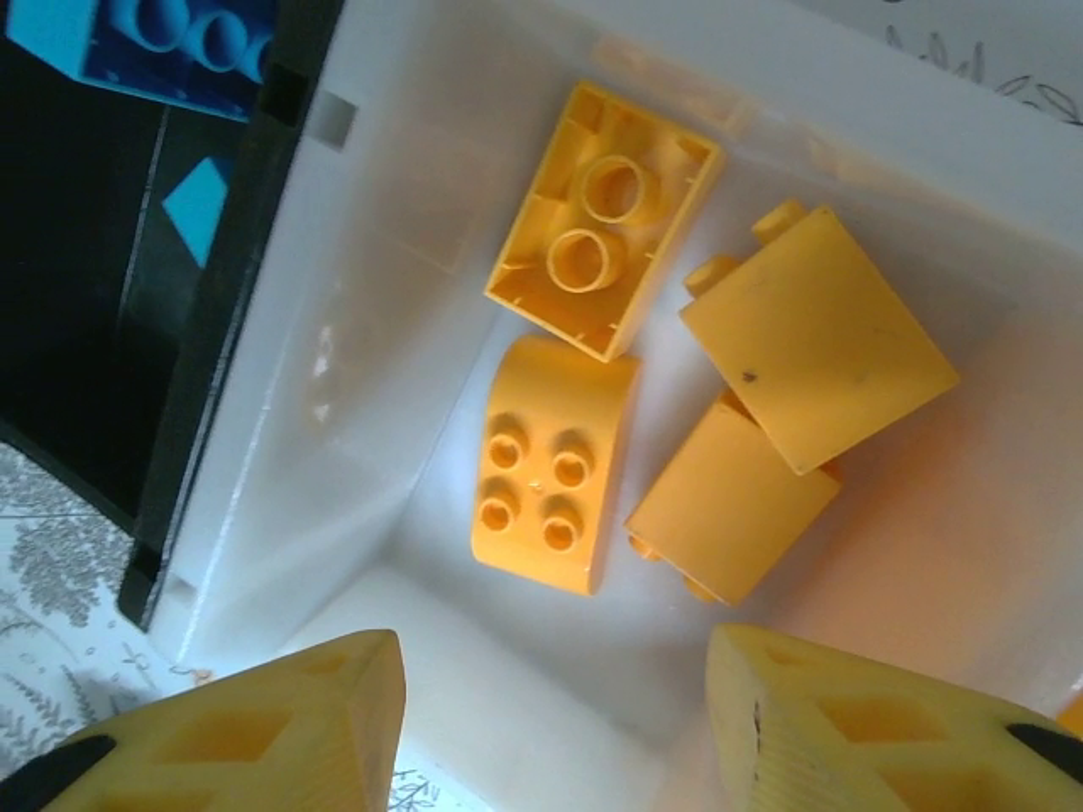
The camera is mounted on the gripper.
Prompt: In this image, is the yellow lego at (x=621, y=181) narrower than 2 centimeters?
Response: No.

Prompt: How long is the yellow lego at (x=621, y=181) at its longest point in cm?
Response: Around 4.8 centimeters long.

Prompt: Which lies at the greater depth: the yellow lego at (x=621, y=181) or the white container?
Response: The white container sits farther back.

